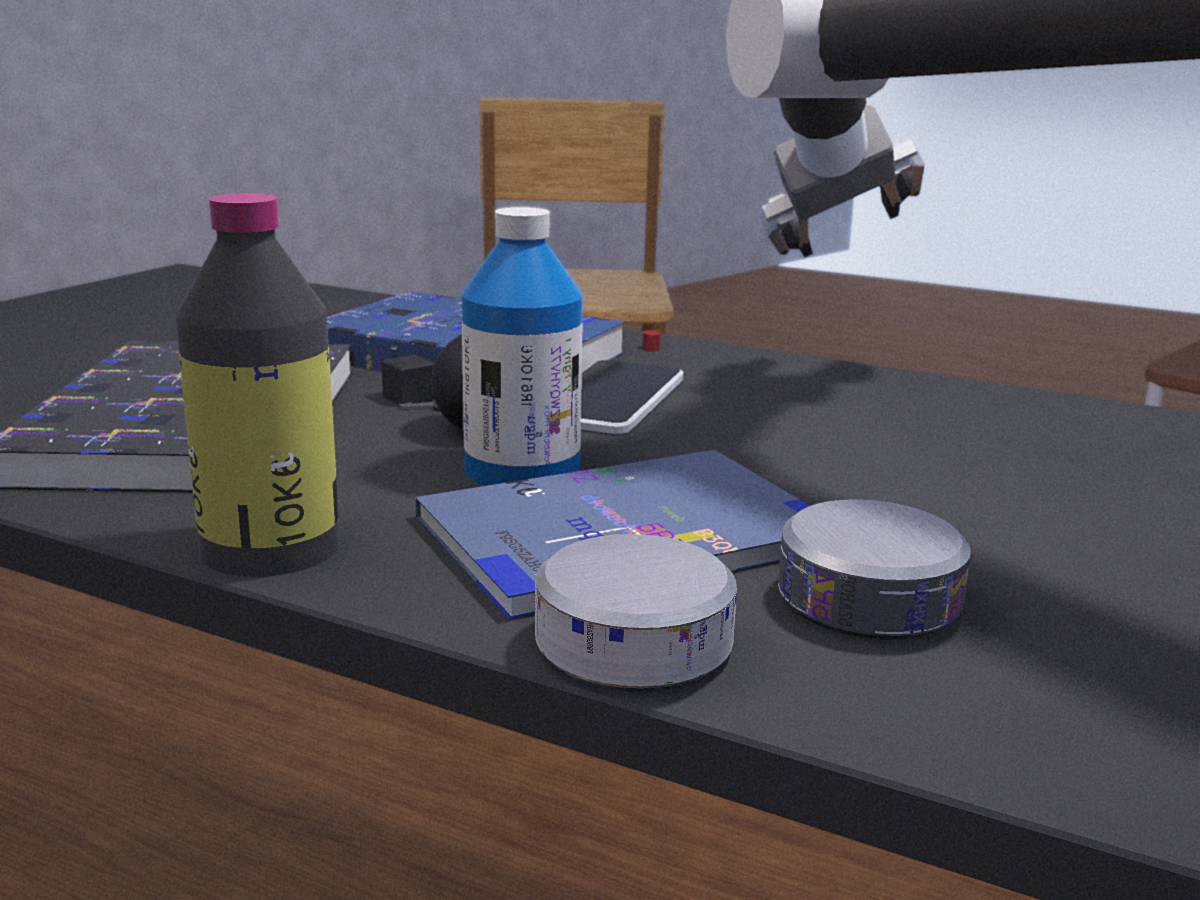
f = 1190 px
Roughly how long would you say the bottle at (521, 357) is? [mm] ~151 mm
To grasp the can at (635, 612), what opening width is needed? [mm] ~81 mm
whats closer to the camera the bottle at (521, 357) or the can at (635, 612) The can
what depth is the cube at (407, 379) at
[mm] ~815 mm
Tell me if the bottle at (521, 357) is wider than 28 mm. Yes
